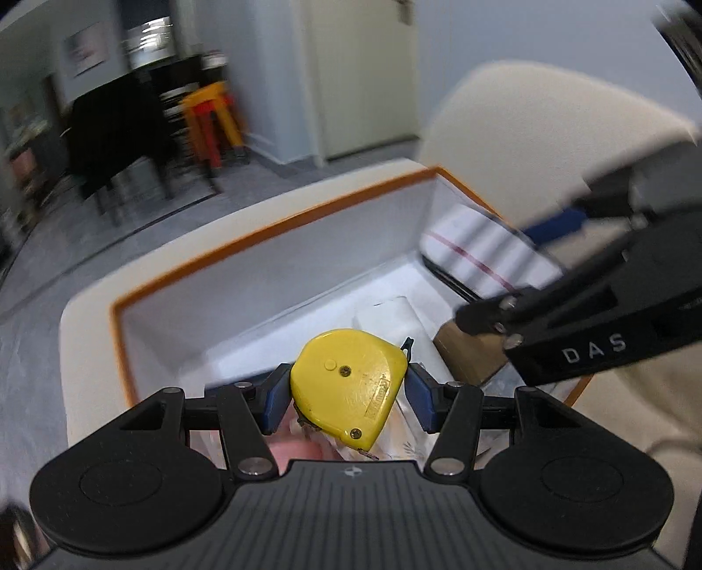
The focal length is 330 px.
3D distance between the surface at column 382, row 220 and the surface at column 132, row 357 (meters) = 0.23
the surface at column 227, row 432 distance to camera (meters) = 0.07
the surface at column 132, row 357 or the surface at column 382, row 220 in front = surface at column 132, row 357
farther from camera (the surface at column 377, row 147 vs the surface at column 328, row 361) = surface at column 377, row 147
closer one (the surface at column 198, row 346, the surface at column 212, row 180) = surface at column 198, row 346
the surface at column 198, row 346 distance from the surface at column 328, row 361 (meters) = 0.19
